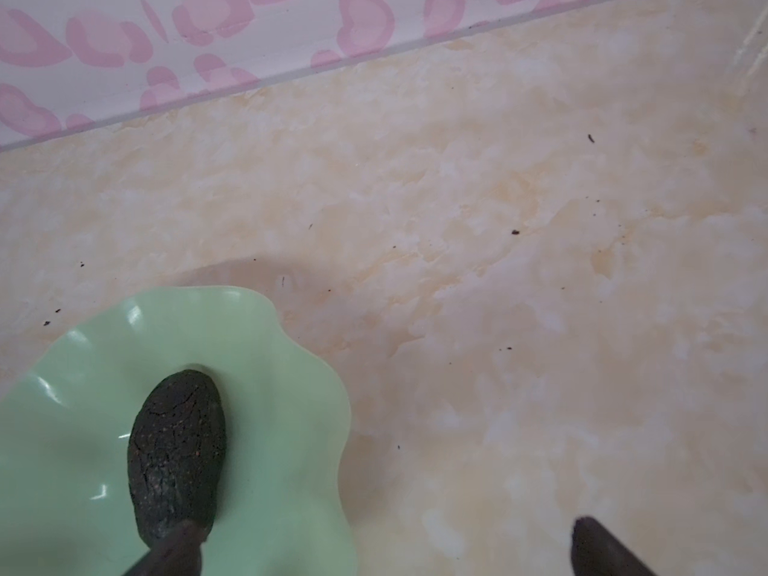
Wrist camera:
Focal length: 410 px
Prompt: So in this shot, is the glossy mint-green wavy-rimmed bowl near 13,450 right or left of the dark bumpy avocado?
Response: left

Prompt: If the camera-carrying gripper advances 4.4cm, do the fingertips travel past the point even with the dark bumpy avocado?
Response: No.

